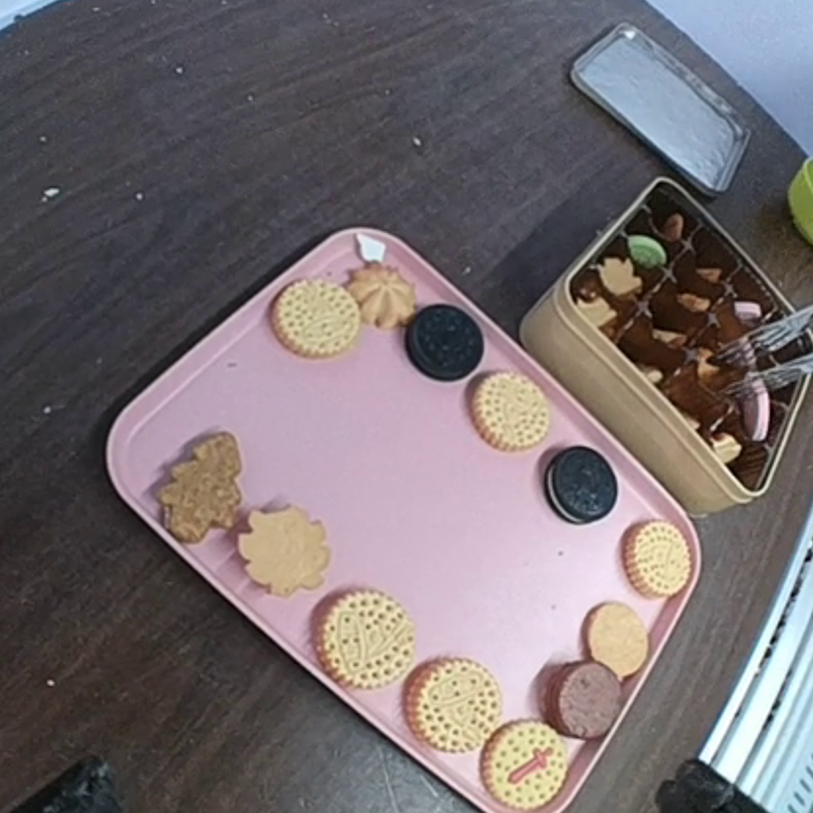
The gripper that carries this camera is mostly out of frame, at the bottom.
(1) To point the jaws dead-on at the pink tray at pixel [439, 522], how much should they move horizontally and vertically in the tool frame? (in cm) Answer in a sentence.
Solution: To line the gripper up with the pink tray at pixel [439, 522] in its own frame, it should move 2.5 cm right and 8.4 cm down.
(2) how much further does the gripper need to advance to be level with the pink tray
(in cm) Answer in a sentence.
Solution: The forward distance from the fingertips along the tool axis to the pink tray is 24.2 cm.
